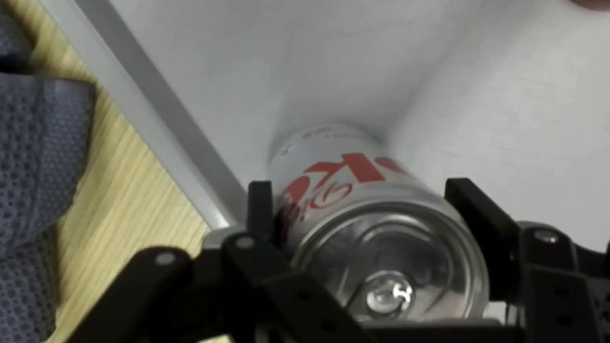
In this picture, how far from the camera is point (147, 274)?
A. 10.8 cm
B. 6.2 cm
A.
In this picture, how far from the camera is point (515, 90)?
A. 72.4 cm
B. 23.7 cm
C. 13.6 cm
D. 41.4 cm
B.
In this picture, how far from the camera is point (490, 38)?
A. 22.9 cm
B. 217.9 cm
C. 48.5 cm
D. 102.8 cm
A.
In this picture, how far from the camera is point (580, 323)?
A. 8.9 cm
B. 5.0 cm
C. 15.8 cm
A.
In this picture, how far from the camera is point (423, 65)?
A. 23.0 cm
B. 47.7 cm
A.
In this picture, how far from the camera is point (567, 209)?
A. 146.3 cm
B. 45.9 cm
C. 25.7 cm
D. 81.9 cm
C.
